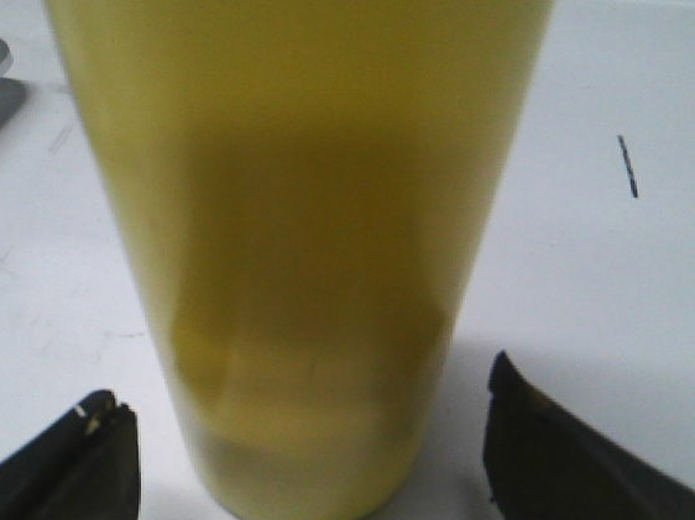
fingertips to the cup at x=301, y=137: 6.9 cm
